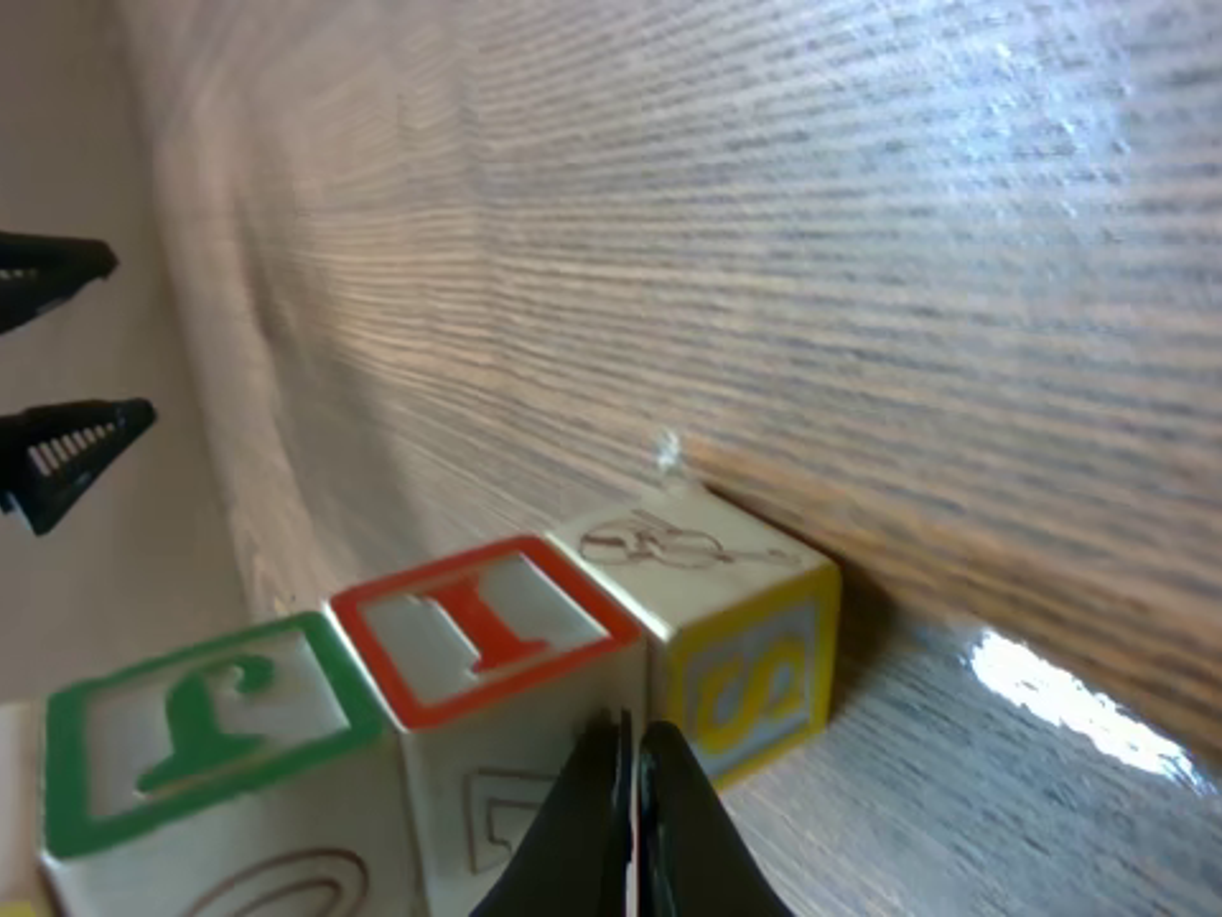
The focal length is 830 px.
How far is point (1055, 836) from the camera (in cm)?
9.2
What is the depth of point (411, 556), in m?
0.279
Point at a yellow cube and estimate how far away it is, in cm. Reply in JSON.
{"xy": [729, 589], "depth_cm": 10.2}
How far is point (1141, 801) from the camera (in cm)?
8.2
